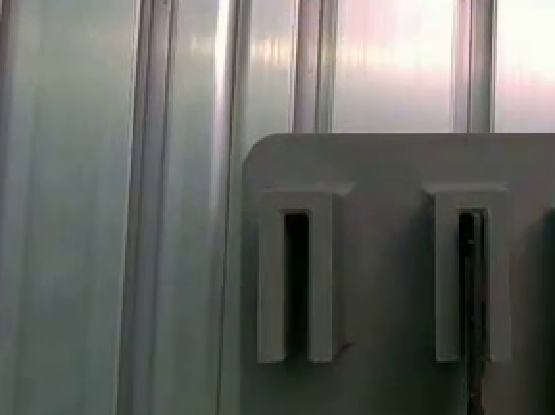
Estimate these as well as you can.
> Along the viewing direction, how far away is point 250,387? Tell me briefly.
About 182 mm from the camera.
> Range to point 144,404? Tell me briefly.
Estimated at 191 mm.
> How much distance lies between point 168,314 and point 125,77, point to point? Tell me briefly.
Just about 58 mm.
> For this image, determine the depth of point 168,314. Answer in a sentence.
The depth is 190 mm.
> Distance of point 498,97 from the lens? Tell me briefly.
Estimated at 179 mm.
